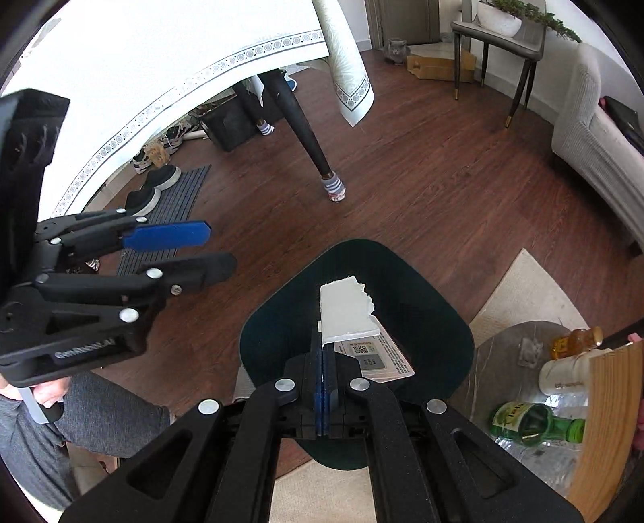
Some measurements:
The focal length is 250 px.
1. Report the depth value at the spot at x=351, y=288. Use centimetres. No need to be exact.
roughly 16 cm
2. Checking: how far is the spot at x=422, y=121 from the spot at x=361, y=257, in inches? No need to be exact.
roughly 34 in
